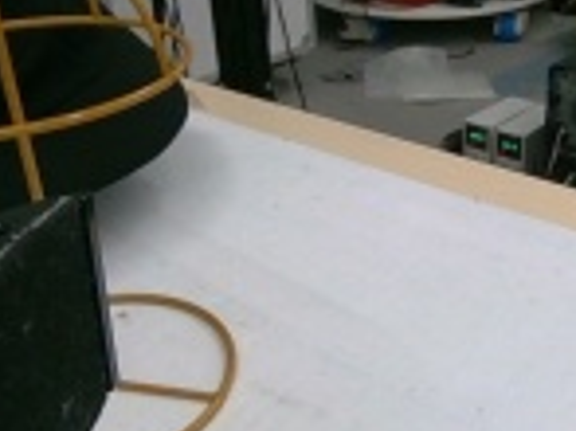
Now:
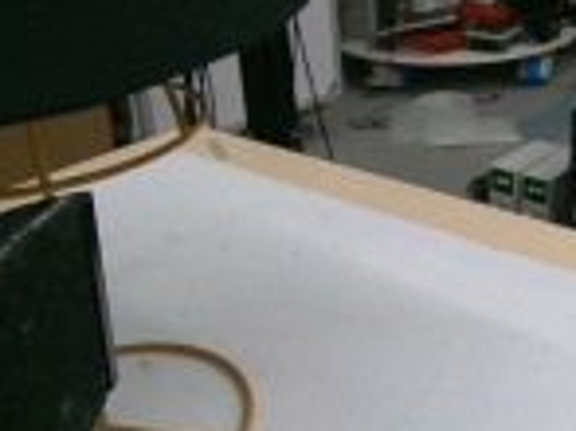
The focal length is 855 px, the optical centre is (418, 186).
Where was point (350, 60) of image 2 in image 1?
[324, 13]
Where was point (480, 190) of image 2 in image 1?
[454, 145]
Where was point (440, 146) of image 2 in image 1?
[414, 101]
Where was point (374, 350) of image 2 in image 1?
[358, 302]
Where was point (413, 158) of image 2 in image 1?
[387, 113]
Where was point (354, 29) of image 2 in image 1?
out of view
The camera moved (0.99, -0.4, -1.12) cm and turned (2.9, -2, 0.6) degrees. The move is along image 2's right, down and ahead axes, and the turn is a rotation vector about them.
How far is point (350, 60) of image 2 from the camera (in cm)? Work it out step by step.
Match in image 1: (324, 13)
Lens distortion: small
Corrected for the turn = (324, 13) rotated by (-2.9, 2, -0.6) degrees = (353, 59)
Parallax in x = 353 - 350 = 3 px, too small to triangulate
Estimated depth: about 343.1 cm
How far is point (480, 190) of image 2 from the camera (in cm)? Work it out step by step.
Match in image 1: (454, 145)
Lens distortion: small
Corrected for the turn = (454, 145) rotated by (-2.9, 2, -0.6) degrees = (484, 188)
Parallax in x = 484 - 480 = 4 px, too small to triangulate
Estimated depth: about 226.3 cm
